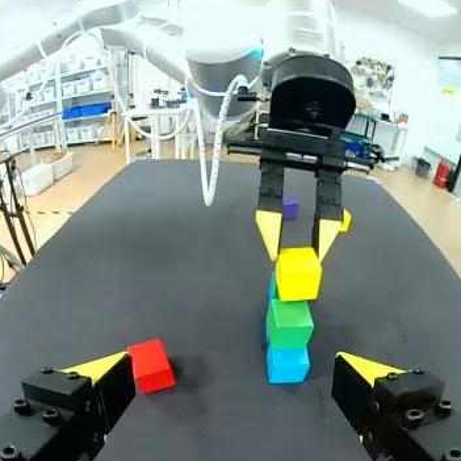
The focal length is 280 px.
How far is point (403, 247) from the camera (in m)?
0.417
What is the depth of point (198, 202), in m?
0.483
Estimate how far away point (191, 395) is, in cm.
20.5
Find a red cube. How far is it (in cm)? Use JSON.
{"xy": [151, 367], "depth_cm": 19.2}
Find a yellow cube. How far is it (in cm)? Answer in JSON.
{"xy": [297, 263], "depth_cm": 20.8}
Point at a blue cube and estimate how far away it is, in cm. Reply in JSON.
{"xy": [289, 364], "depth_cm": 20.8}
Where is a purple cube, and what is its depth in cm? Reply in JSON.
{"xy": [292, 210], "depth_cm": 44.8}
